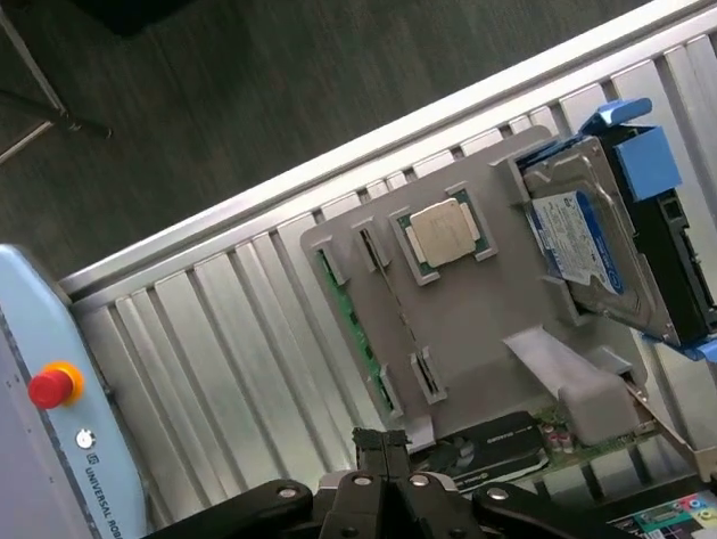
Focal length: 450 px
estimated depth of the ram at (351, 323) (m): 0.34
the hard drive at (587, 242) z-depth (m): 0.24
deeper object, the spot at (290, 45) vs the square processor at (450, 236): spot at (290, 45)
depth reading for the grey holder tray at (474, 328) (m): 0.35
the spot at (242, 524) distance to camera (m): 0.09
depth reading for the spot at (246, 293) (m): 0.38
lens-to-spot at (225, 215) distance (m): 0.37
